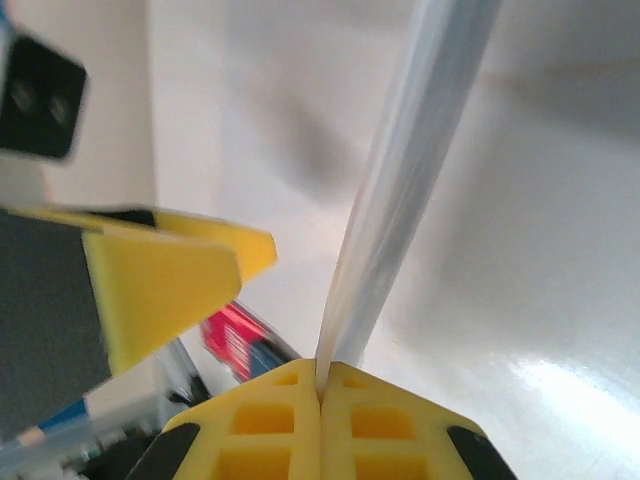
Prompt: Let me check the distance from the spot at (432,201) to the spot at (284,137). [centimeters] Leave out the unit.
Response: 12.0

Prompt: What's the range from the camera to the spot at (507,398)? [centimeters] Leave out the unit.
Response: 15.5

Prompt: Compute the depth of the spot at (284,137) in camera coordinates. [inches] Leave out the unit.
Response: 9.9

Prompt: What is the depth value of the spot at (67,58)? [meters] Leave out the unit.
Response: 0.153

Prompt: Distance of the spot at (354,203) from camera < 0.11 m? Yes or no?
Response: no

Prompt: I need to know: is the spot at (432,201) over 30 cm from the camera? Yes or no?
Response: no

